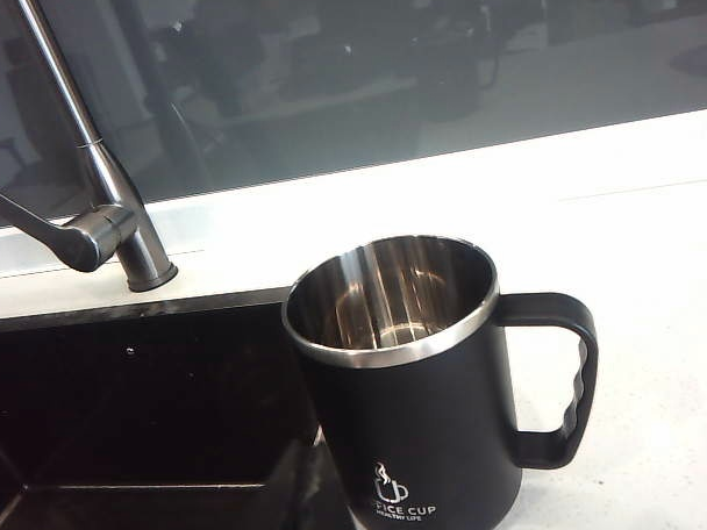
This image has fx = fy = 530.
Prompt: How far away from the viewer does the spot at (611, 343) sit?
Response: I'd estimate 11.9 inches.

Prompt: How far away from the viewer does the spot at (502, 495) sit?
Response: I'd estimate 8.4 inches.

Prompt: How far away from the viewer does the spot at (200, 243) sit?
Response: I'd estimate 22.2 inches.

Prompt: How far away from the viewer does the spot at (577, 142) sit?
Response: I'd estimate 17.7 inches.

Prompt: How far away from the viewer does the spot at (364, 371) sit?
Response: I'd estimate 6.8 inches.

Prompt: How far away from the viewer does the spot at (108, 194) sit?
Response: I'd estimate 18.9 inches.

